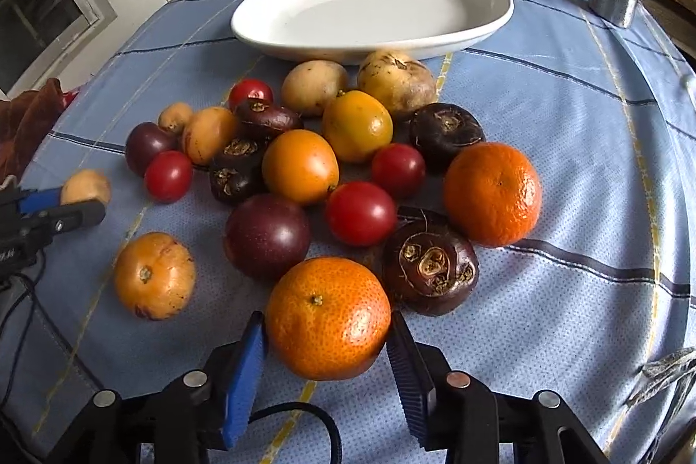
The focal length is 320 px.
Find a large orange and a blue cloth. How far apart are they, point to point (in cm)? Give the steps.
Large orange: pixel (327, 309), depth ≈ 10.0 cm
Blue cloth: pixel (534, 323), depth ≈ 11.6 cm
Offset in the image plane ≈ 9.3 cm
Depth offset = 11.6 − 10.0 = 1.6 cm
Distance = √(offset in the image plane² + depth offset²) = √(9.3² + 1.6²) = 9.4 cm
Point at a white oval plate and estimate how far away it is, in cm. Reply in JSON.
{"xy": [345, 9], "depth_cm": 25.1}
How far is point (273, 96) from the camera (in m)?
0.214
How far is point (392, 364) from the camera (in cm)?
10.5
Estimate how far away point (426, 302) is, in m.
0.116
